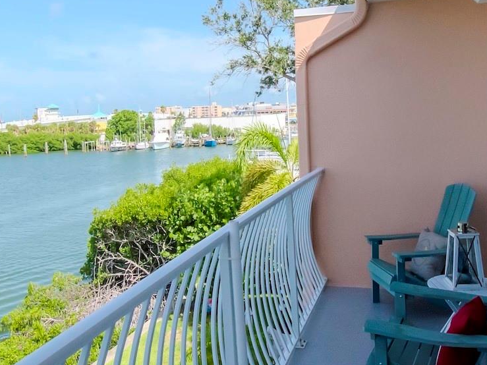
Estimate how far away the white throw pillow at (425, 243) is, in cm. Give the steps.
Endpoints: (443, 235), (424, 281)
Actual span: about 35.6 cm
Span in the image = sqrt((443 - 424)^2 + (281 - 235)^2) = 50 px
Focal length: about 540 px
Depth = focal length * actual span / span in the image = 540 * 35.6 / 50 = 384.5 cm
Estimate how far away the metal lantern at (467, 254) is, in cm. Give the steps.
Endpoints: (465, 222), (464, 284)
Actual span: about 34.7 cm
Span in the image = sqrt((465 - 464)^2 + (284 - 222)^2) = 62 px
Depth = focal length * actual span / span in the image = 540 * 34.7 / 62 = 302.2 cm
